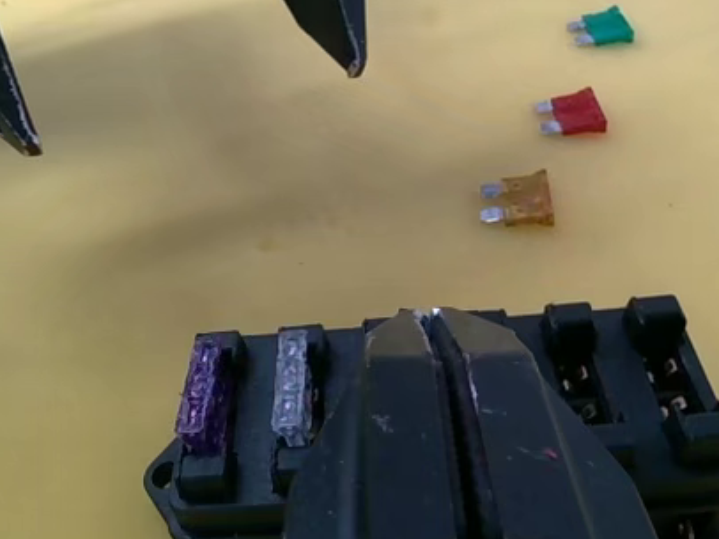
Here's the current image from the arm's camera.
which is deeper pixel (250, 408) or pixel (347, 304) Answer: pixel (347, 304)
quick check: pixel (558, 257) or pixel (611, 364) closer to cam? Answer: pixel (611, 364)
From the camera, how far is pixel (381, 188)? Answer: 0.200 m
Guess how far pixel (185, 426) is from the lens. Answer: 0.110 m
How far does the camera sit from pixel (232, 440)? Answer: 0.114 m
